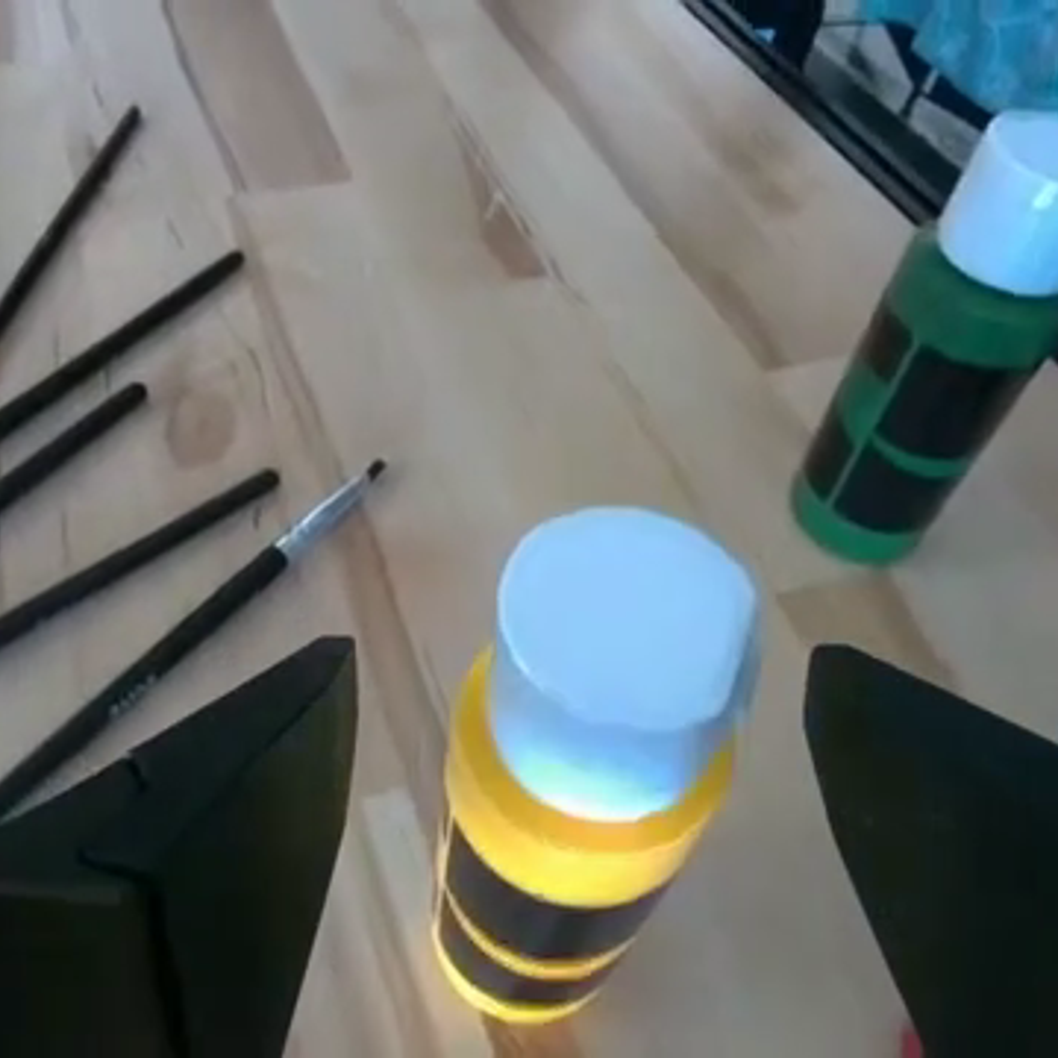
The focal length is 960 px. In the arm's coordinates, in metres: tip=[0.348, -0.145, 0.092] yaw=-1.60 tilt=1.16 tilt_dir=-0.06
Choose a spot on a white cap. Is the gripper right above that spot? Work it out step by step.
White cap: pixel (603, 747)
Spot straight below the gripper: (590, 702)
Error right in the picture ≈ -0.002 m
Error up in the picture ≈ -0.015 m
Picture right, in the arm's axes = (cos(yaw), sin(yaw)) = (cos(-1.60), sin(-1.60)) = (-0.029, -1.000)
Picture up, in the arm's axes = (-sin(yaw), cos(yaw)) = (1.000, -0.029)
Move = error right × picture right + error up × picture up = -0.002 × (-0.029, -1.000) + (-0.015) × (1.000, -0.029) = (-0.015, 0.002) m
New position = tip + move = (0.348, -0.145) + (-0.015, 0.002) = (0.333, -0.143) m
Distance to move = √((-0.015)² + 0.002²) = 0.015 m
Lined up (within 0.02 m)? 0.015 < 0.02, so yes
